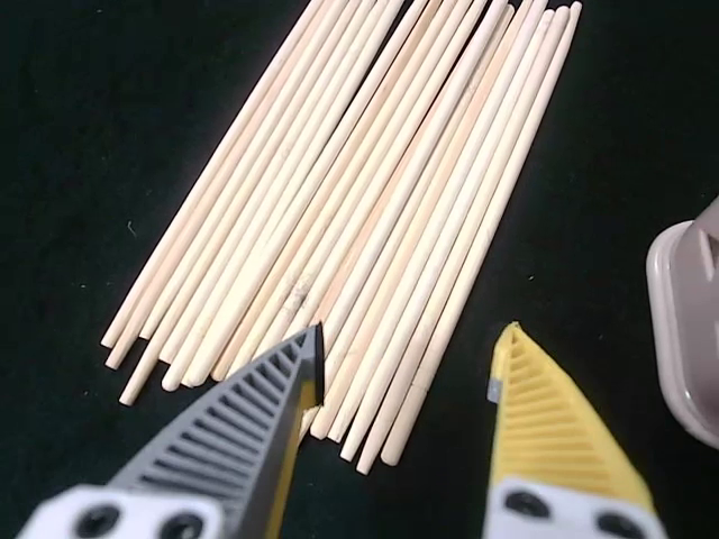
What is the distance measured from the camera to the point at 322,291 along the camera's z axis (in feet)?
0.562

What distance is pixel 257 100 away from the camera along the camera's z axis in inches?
8.02

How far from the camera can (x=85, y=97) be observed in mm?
215

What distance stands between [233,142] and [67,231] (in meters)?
0.070

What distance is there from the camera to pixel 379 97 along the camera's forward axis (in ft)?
0.649

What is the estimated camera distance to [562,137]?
7.37 inches

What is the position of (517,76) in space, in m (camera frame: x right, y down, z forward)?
(0.065, -0.071, 0.195)

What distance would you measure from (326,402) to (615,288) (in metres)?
0.100

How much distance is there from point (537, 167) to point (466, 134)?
28 mm

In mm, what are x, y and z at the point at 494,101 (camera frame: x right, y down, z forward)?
(56, -61, 192)

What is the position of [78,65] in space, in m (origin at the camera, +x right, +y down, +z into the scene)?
(-0.117, -0.086, 0.222)

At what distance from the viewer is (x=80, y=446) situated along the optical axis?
16.2 centimetres

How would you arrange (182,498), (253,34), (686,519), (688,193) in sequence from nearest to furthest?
(182,498) < (686,519) < (688,193) < (253,34)

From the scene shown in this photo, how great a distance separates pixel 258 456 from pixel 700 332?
0.402 feet

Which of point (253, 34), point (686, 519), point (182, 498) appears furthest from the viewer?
point (253, 34)

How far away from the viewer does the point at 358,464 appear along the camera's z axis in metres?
0.151

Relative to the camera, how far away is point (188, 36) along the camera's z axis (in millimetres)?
223

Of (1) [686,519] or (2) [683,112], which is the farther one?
(2) [683,112]

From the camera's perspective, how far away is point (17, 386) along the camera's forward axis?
0.562ft

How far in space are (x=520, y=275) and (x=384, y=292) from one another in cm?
4.6

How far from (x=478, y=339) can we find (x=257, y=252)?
3.15 inches

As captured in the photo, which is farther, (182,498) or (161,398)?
(161,398)

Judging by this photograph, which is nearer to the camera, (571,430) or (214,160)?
(571,430)
